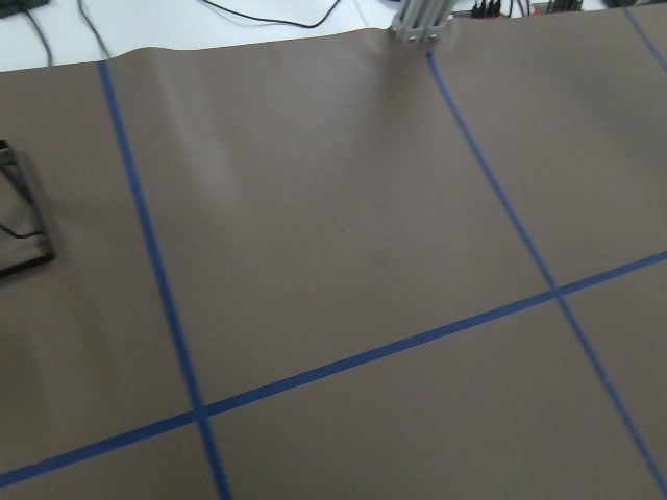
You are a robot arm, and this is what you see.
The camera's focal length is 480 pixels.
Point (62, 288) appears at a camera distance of 44 centimeters.
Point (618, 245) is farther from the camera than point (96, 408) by 16 centimeters.
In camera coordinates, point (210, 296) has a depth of 46 centimeters.
